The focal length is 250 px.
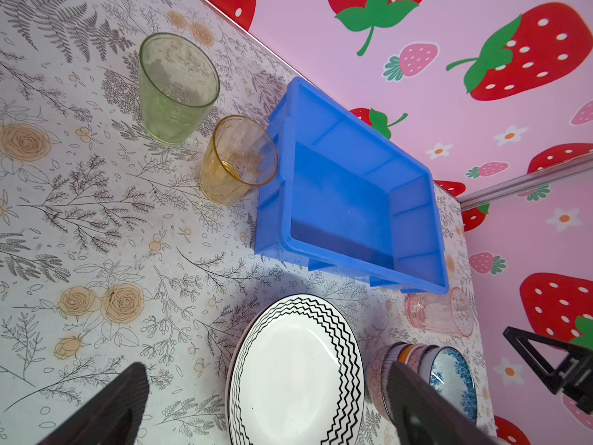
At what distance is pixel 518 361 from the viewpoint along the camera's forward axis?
703 millimetres

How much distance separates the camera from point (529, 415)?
25.80 inches

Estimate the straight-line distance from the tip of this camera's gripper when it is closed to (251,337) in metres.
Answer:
0.21

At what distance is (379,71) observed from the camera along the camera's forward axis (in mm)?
570

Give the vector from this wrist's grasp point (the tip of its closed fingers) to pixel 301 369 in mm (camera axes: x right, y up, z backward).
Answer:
(16, -135, -247)

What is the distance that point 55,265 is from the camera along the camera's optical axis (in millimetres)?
218

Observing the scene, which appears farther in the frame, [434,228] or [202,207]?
[434,228]

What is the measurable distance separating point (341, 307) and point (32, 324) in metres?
0.40

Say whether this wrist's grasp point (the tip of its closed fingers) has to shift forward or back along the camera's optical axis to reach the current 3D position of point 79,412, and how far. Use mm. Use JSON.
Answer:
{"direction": "back", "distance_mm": 31}

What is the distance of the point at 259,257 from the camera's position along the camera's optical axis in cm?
36.3

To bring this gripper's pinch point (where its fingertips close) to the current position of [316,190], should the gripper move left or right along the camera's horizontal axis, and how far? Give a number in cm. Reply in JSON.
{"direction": "right", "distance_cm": 4.4}

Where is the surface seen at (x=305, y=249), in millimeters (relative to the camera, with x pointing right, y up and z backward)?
(9, -30, -291)

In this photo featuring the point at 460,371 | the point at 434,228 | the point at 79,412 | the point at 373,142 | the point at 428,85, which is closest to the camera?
the point at 79,412

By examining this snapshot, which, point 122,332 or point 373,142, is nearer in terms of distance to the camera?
point 122,332

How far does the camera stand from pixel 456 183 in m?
0.87

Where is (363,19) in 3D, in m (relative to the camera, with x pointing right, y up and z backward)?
(0.119, 0.348, -0.490)

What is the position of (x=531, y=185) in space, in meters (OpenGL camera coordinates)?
(0.674, 0.096, -0.806)

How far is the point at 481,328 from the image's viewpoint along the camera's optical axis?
30.84 inches

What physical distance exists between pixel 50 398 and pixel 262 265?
0.25 meters

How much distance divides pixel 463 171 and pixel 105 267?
0.93 meters

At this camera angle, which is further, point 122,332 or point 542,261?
point 542,261

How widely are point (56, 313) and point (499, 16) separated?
29.66 inches

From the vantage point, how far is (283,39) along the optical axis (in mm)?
521

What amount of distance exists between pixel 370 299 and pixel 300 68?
18.98 inches

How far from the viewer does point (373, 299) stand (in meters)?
0.49

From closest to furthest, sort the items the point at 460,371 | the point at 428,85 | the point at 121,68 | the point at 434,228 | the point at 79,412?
the point at 79,412 < the point at 121,68 < the point at 460,371 < the point at 434,228 < the point at 428,85

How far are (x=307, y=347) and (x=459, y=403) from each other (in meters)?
0.24
